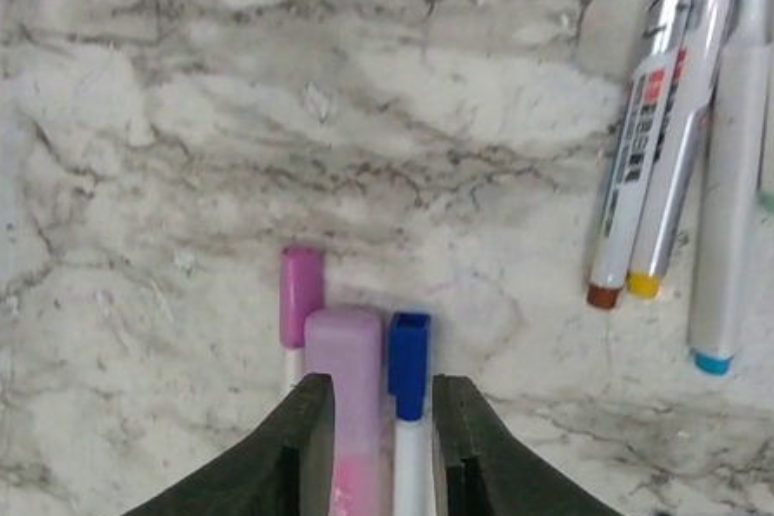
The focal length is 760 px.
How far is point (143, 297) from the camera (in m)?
0.249
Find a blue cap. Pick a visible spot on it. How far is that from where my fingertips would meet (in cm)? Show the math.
Where the fingertips would meet: pixel (385, 388), depth ~ 14.9 cm
Blue cap: pixel (412, 324), depth ~ 23.0 cm
Ahead = object depth - fingertip depth = 23.0 - 14.9 = 8.1 cm
Right of the fingertips ~ 0.4 cm
Down from the fingertips ~ -1.0 cm
Total distance = sqrt(ahead**2 + right**2 + down**2) = sqrt(8.1**2 + 0.4**2 + (-1.0)**2) = 8.2 cm
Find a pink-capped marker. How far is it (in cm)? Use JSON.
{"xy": [299, 256], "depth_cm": 22.8}
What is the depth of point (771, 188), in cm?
19.9
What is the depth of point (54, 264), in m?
0.249
